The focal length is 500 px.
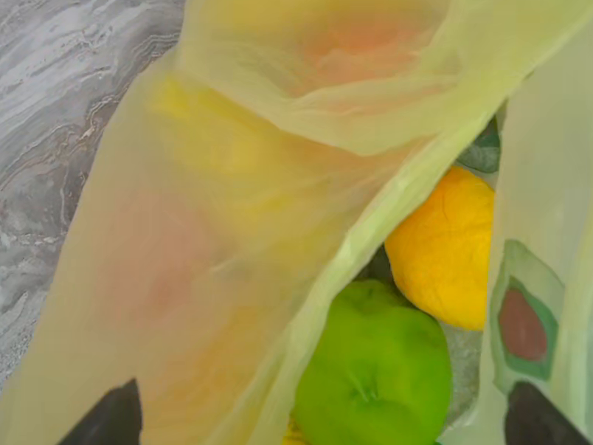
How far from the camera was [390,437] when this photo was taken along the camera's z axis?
20.3cm

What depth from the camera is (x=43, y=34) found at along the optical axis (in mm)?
302

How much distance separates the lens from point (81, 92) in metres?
0.299

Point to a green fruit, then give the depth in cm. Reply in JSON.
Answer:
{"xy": [374, 383], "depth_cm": 20.3}

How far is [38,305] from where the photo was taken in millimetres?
320

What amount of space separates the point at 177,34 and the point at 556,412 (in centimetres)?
26.0

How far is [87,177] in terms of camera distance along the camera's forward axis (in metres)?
0.303

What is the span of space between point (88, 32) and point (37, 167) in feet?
0.274

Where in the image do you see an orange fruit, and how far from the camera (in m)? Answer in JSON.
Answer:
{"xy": [442, 248], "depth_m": 0.201}

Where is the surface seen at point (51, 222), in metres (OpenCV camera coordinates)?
(-0.147, -0.003, 0.313)

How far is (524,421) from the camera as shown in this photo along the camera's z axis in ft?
0.299

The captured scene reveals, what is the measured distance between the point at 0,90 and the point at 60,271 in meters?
0.116

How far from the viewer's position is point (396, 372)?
0.201m

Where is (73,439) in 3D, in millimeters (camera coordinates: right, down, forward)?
(-35, 31, 88)

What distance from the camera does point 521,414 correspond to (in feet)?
0.302
